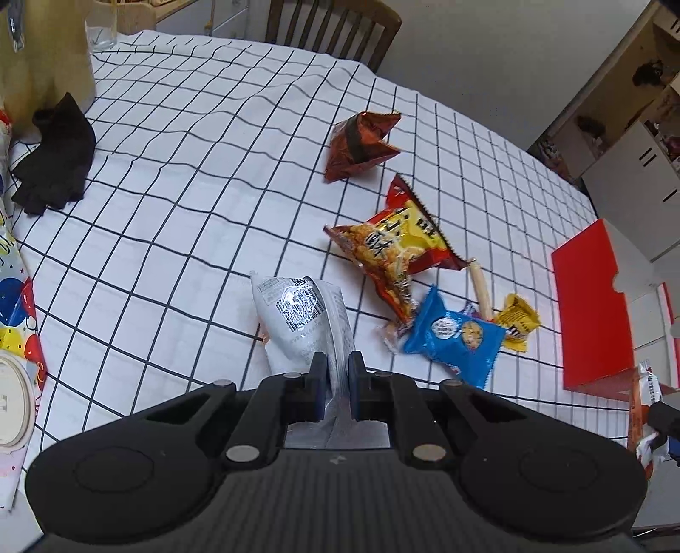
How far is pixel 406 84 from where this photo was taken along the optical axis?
1.02m

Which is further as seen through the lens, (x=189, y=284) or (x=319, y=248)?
(x=319, y=248)

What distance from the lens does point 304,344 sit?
0.525ft

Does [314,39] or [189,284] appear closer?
[189,284]

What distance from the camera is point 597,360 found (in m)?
0.27

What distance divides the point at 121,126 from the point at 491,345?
47.2 centimetres

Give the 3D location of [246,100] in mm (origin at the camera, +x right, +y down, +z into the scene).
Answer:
(-113, -231, 343)

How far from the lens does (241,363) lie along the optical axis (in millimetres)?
229

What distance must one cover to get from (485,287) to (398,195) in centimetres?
13.8

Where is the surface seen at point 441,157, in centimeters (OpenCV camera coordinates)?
(14.8, -17.7, 40.6)

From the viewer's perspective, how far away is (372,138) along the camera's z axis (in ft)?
0.97

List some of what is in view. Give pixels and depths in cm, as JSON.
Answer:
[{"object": "red box lid", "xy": [593, 304], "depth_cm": 29.7}, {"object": "pale stick-shaped snack", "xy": [480, 291], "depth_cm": 31.6}, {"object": "checked tablecloth", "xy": [191, 178], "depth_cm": 28.0}, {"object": "small yellow packet", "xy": [520, 319], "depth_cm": 28.6}, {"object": "blue cookie packet", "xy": [452, 338], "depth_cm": 25.2}, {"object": "red-and-yellow chip bag", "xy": [393, 251], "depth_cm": 24.2}]

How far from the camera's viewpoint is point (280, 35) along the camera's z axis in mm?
871

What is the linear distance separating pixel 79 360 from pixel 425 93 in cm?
129.7

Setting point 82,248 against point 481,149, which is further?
point 481,149

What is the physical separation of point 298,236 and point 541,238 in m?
0.37

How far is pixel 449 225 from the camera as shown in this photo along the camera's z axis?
0.35 m

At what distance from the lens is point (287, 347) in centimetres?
16.3
